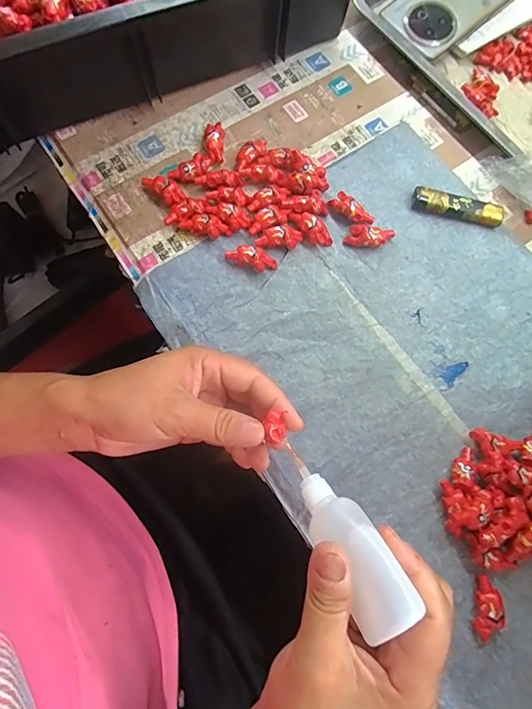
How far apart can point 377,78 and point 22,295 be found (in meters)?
0.54

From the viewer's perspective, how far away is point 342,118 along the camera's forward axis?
0.39 meters

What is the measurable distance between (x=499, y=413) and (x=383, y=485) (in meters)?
0.11

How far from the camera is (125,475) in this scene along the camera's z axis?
0.44m

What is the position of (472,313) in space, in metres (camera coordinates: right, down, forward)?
(0.174, -0.035, 0.348)

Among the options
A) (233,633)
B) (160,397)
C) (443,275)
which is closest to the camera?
(160,397)

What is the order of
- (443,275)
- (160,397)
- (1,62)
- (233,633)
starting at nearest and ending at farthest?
(160,397)
(1,62)
(443,275)
(233,633)

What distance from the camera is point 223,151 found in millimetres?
378

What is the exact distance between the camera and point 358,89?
1.319 feet

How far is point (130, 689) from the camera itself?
31.6cm

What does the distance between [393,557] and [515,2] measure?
0.54 m

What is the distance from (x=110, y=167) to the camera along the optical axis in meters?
0.37

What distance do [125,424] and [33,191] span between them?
22.42 inches

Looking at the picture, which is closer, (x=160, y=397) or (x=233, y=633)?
(x=160, y=397)

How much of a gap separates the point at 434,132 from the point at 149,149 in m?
0.27

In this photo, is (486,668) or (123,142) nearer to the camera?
(486,668)

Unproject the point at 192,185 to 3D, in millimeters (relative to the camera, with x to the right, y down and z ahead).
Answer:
(-64, -149, 367)

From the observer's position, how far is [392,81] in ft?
1.33

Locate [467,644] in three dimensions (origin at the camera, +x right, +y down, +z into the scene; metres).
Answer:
(0.137, 0.196, 0.290)

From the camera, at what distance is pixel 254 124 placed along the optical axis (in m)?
0.39

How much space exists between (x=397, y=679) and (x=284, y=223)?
1.003 ft

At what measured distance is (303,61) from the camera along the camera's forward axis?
40.7 centimetres

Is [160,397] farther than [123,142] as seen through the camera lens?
No
